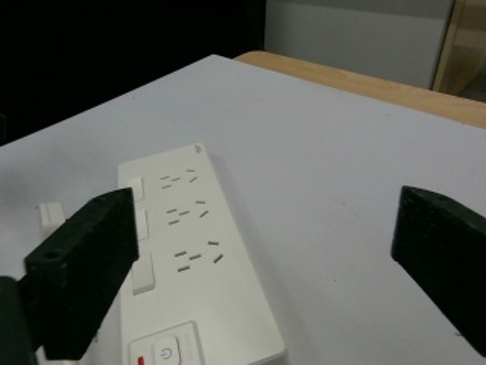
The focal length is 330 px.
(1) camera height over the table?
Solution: approx. 19.8 cm
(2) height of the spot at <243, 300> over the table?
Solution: approx. 2.3 cm
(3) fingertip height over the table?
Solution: approx. 11.9 cm
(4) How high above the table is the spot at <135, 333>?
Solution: approx. 2.4 cm
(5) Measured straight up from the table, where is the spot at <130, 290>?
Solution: approx. 2.4 cm
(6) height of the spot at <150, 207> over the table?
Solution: approx. 2.4 cm
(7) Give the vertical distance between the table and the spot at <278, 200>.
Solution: approx. 0.0 cm
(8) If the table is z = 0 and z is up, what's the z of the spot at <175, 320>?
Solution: approx. 2.4 cm
